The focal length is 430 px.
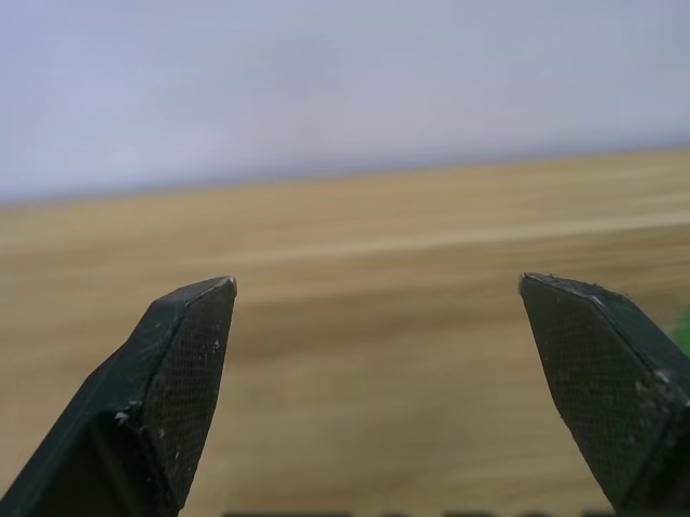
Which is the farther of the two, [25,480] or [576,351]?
[576,351]

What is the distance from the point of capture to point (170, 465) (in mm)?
65

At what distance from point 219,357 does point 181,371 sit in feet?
0.06

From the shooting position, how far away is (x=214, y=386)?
0.272 ft

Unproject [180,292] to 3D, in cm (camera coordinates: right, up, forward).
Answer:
(-3.3, -0.8, 8.7)

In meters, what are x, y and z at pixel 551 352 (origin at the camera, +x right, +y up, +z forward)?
(0.043, -0.020, 0.086)

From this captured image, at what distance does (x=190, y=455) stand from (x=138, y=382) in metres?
0.02

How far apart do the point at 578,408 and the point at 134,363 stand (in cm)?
7.6

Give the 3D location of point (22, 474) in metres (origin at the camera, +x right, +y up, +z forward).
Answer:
(-0.040, -0.028, 0.053)

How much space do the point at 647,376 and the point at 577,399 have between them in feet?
0.06

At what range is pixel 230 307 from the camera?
9.6cm

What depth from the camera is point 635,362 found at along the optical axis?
6.3 centimetres

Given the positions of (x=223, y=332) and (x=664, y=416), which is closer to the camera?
(x=664, y=416)

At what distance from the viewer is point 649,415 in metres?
0.06

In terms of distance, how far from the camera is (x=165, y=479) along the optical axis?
0.06 m

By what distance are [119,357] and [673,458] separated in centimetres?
8.1

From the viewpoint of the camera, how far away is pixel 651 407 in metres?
0.06

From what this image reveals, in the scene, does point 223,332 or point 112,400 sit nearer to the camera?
point 112,400

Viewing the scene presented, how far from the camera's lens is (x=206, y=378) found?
79 millimetres

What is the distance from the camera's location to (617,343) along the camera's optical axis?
0.07m
